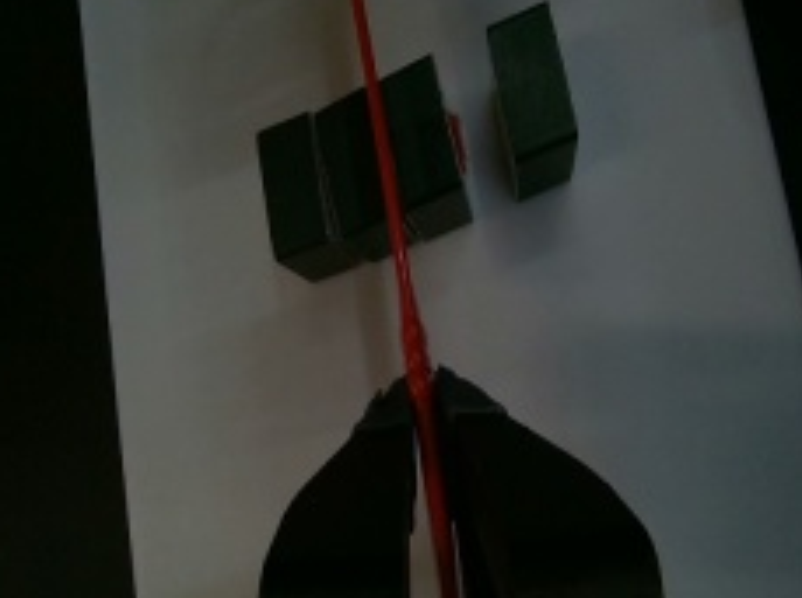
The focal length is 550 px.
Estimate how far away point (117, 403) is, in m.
0.250
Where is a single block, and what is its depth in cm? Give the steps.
Position in the image: (534, 99)
Endpoints: (496, 109), (568, 93)
Span in pixels = sqrt((568 - 496)^2 + (109 - 93)^2) = 74 px
Actual span: about 2.3 cm
Distance = focal length * actual span / span in pixels = 550 * 2.3 / 74 = 17.1 cm
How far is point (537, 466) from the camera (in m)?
0.092
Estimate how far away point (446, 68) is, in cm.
22.8
